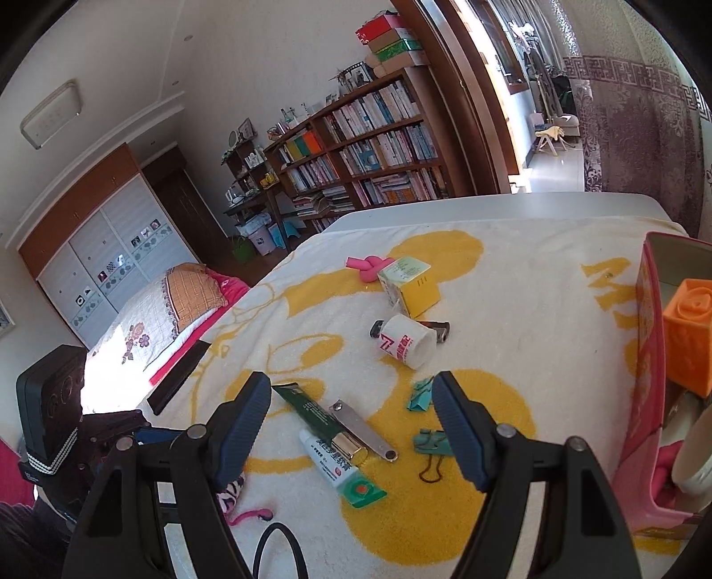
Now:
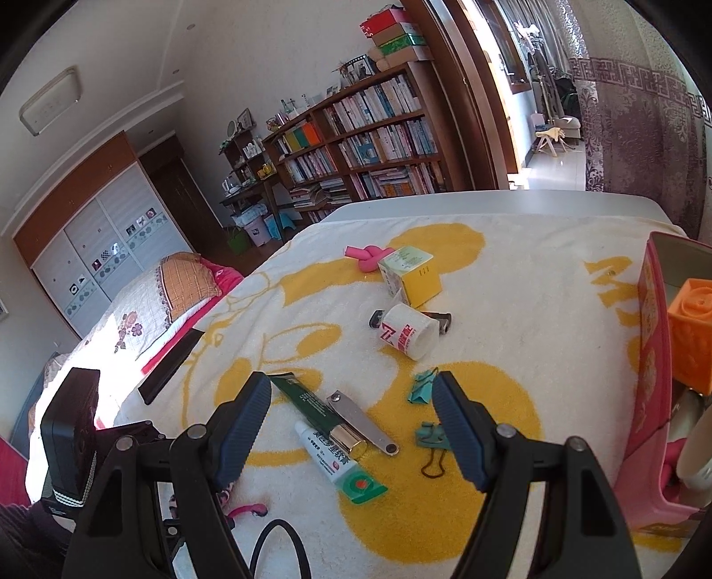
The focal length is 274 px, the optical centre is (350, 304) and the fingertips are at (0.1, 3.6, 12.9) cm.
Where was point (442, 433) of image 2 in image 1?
[438, 438]
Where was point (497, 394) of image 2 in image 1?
[494, 400]
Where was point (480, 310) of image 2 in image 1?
[478, 318]
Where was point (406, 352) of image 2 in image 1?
[404, 362]
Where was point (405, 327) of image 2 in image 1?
[403, 337]
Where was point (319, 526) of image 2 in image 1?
[323, 530]
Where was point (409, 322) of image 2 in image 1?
[407, 332]
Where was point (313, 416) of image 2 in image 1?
[316, 425]
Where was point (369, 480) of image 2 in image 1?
[369, 485]
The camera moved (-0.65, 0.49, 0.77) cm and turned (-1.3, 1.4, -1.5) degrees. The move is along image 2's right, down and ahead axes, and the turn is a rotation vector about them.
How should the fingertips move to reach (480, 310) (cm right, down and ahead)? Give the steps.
Match in image 1: (478, 318)
Lens distortion: small
Without the rotation = (478, 318) rotated by (1.3, -1.4, 1.5) degrees = (469, 315)
Disparity in x = 469 - 480 = -11 px
Pixels from centre = 469 - 350 = 119 px
Depth = (focal length * move right - pixels from centre * move ahead) / disparity = (274 * (-0.65) - 119 * 0.77) / (-11) = (-178.1 - 91.63) / (-11) = -269.73 / (-11) = 24.5 cm
Right of the camera ≈ 12.7 cm
Down from the camera ≈ 0.6 cm
Offset = (right, down, depth) - fingertips = (12.7, 0.6, 24.5) - (0.1, 3.6, 12.9) = (12.6, -3.0, 11.6) cm
Between the fingers? no
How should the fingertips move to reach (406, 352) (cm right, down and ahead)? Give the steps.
Match in image 1: (404, 362)
Lens distortion: too large to triangulate
Estimated depth ≈ 21.8 cm
Right of the camera ≈ 4.5 cm
Down from the camera ≈ 4.0 cm
Offset = (right, down, depth) - fingertips = (4.5, 4.0, 21.8) - (0.1, 3.6, 12.9) = (4.4, 0.4, 8.9) cm
Between the fingers? no
